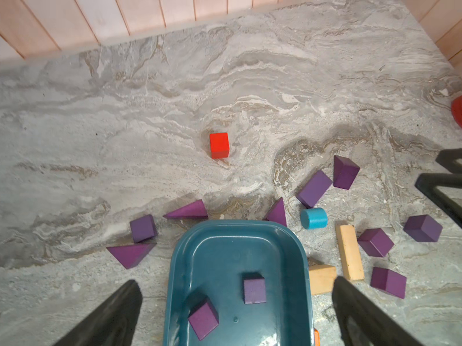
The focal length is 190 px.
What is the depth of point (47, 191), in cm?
28.7
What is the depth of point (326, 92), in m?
0.386
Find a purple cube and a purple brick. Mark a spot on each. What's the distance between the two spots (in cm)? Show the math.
Purple cube: at (388, 280), depth ~ 27.6 cm
Purple brick: at (374, 242), depth ~ 28.8 cm
Difference across the image ~ 4.8 cm
Depth difference = 28.8 - 27.6 = 1.2 cm
Distance = sqrt(difference across the image**2 + depth difference**2) = sqrt(4.8**2 + 1.2**2) = 4.9 cm
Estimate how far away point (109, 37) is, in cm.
39.2
